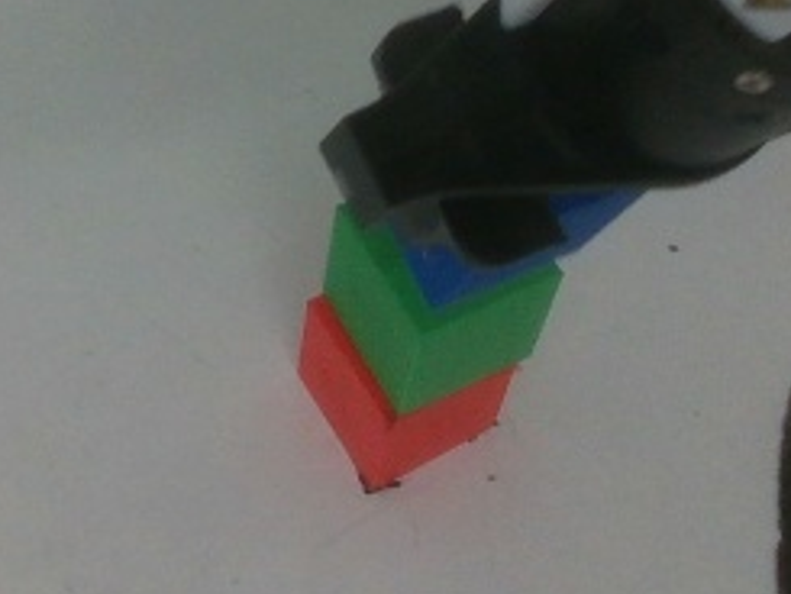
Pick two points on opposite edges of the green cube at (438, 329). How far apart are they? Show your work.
Actual span ~ 6.3 cm
Opposite edges: (329, 299), (525, 354)
Span in the image = sqrt((525 - 329)**2 + (354 - 299)**2) = 204 px
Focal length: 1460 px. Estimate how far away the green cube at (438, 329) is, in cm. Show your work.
Distance from the camera = focal length * actual span / span in the image = 1460 * 6.3 / 204 = 45.1 cm
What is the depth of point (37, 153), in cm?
57.8
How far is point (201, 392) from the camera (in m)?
0.513
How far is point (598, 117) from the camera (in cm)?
27.6
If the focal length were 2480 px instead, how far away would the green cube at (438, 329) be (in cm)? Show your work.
Distance from the camera = focal length * actual span / span in the image = 2480 * 6.3 / 204 = 76.6 cm
